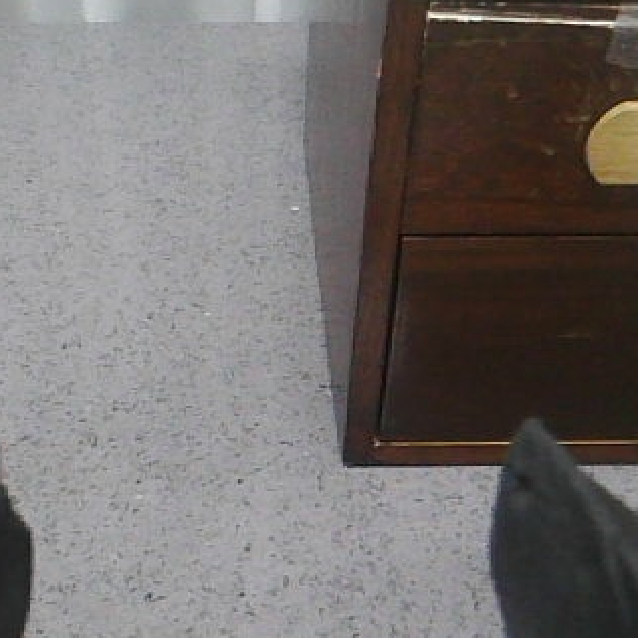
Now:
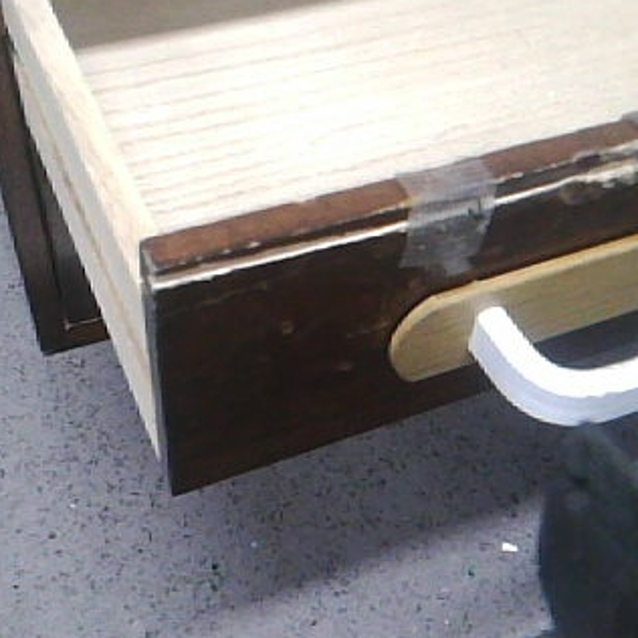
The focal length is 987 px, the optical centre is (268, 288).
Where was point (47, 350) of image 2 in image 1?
[348, 462]
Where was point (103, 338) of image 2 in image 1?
[408, 465]
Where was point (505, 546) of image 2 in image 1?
out of view
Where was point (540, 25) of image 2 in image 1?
out of view
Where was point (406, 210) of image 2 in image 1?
moved
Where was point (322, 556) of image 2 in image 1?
out of view
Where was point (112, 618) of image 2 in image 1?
out of view
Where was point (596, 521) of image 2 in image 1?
on the gripper
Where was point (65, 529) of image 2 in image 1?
out of view
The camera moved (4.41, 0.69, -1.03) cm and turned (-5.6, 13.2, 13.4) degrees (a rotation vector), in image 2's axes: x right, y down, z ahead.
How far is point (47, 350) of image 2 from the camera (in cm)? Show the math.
In image 1: (348, 462)
Lens distortion: small
With the camera's turn undone = (348, 462) rotated by (5.6, -13.2, -13.4) degrees = (149, 368)
Disparity in x = 149 - 47 = 102 px
Pixels from centre = 149 - 268 = -119 px
Depth = (focal length * move right - pixels from centre * move ahead) / disparity = (987 * 4.41 - (-119) * (-1.03)) / 102 = (4352.67 - 122.57) / 102 = 4230.1 / 102 = 41.5 cm
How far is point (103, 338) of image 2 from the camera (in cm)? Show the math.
In image 1: (408, 465)
Lens distortion: small
With the camera's turn undone = (408, 465) rotated by (5.6, -13.2, -13.4) degrees = (206, 356)
Disparity in x = 206 - 103 = 103 px
Pixels from centre = 206 - 268 = -62 px
Depth = (focal length * move right - pixels from centre * move ahead) / disparity = (987 * 4.41 - (-62) * (-1.03)) / 103 = (4352.67 - 63.86) / 103 = 4288.81 / 103 = 41.6 cm
